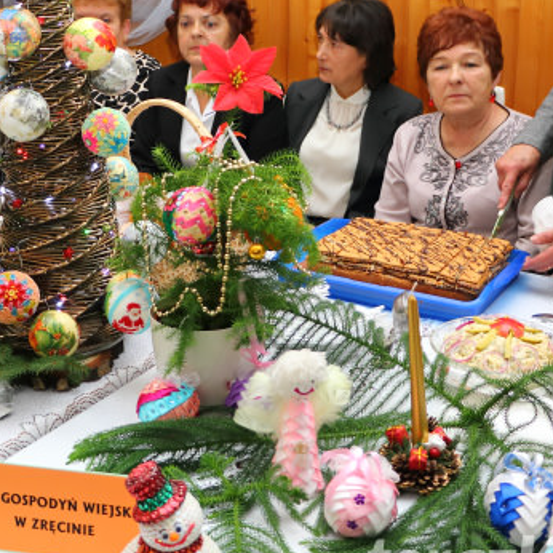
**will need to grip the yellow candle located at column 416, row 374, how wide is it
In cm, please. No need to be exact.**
2 cm

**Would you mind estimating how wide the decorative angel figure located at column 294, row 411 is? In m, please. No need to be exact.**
0.15 m

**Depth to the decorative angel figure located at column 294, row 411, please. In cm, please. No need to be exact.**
170 cm

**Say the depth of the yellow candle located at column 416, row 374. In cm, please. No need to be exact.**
170 cm

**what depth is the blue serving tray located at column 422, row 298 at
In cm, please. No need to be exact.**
246 cm

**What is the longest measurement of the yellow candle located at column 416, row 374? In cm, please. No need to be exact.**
23 cm

